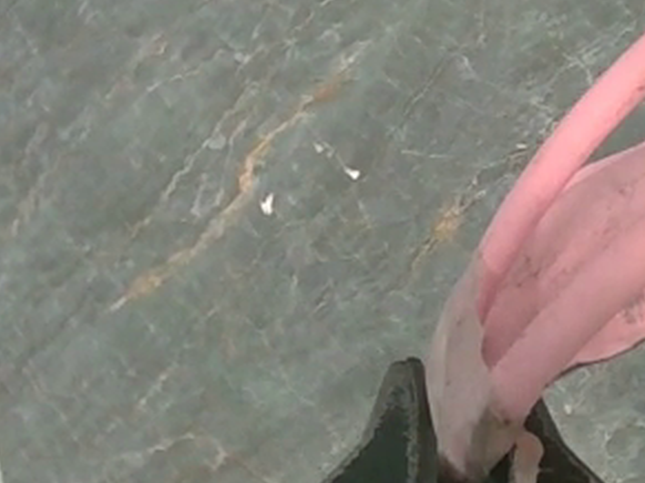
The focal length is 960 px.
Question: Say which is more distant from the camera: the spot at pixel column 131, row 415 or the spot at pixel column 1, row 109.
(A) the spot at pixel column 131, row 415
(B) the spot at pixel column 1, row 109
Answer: B

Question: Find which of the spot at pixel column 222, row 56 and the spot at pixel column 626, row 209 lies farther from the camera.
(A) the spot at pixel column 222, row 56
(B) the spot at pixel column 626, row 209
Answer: A

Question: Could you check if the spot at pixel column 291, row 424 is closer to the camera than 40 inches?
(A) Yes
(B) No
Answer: A

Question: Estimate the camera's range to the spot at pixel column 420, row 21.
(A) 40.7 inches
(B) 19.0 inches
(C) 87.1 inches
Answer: B

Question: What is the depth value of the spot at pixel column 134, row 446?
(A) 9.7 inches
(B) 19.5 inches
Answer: B

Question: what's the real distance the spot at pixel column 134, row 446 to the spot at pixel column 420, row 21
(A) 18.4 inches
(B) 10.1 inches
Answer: B

